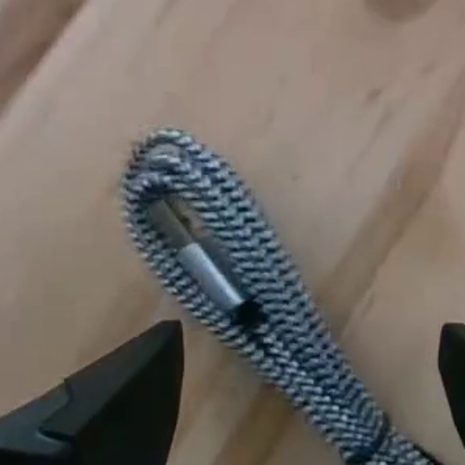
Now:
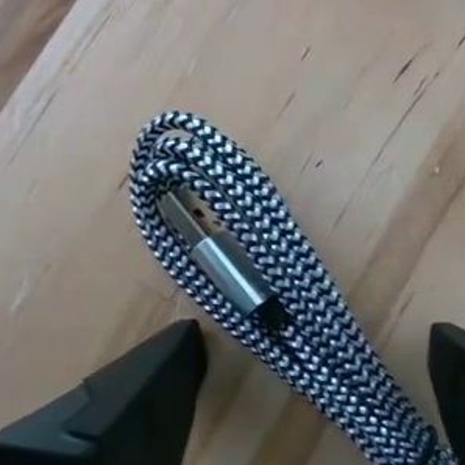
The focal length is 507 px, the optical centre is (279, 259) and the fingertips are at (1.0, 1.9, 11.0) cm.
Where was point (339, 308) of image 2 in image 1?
[309, 309]
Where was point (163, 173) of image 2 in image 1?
[155, 184]
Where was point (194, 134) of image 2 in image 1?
[184, 150]
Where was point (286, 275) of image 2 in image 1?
[263, 278]
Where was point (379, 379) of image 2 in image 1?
[342, 372]
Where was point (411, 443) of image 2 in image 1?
[368, 429]
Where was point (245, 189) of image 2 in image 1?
[230, 201]
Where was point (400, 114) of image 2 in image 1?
[369, 135]
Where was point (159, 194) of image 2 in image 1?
[151, 201]
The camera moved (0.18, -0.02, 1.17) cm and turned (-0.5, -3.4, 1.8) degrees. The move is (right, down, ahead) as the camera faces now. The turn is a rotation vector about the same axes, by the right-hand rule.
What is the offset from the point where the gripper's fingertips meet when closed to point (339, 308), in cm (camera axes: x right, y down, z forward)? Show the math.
Same point in image 1: (309, 309)
Lens distortion: small
With the camera's turn undone = (309, 309) rotated by (0.5, 3.4, -1.8) degrees = (341, 303)
Parallax in y = 303 - 308 = -5 px, too small to triangulate
Depth ~ 9.3 cm
Right of the camera = (x - centre x) * depth / focal length = (339 - 279) * 9.3 / 507 = 1.1 cm
Down from the camera = (y - centre y) * depth / focal length = (308 - 259) * 9.3 / 507 = 0.9 cm
From the fingertips = (right, down, depth) - fingertips = (1.1, 0.9, 9.3) - (1.0, 1.9, 11.0) = (0.1, -1.0, -1.7) cm
If I closed now, would that point be between the fingertips? maybe
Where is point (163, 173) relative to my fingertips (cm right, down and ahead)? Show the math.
Same point in image 1: (155, 184)
Lens distortion: small
With the camera's turn undone = (155, 184) rotated by (0.5, 3.4, -1.8) degrees = (184, 184)
Parallax in x = 184 - 163 = 21 px
Pixels from centre = 184 - 279 = -95 px
Depth = (focal length * move right - pixels from centre * move ahead) / parallax = (507 * 0.18 - (-95) * 1.17) / 21 = (91.26 - (-111.15)) / 21 = 202.41 / 21 = 9.6 cm
Right of the camera = (x - centre x) * depth / focal length = (163 - 279) * 9.6 / 507 = -2.2 cm
Down from the camera = (y - centre y) * depth / focal length = (173 - 259) * 9.6 / 507 = -1.6 cm
From the fingertips = (right, down, depth) - fingertips = (-2.2, -1.6, 9.6) - (1.0, 1.9, 11.0) = (-3.2, -3.5, -1.4) cm
If I closed now, would that point be between the fingertips? no
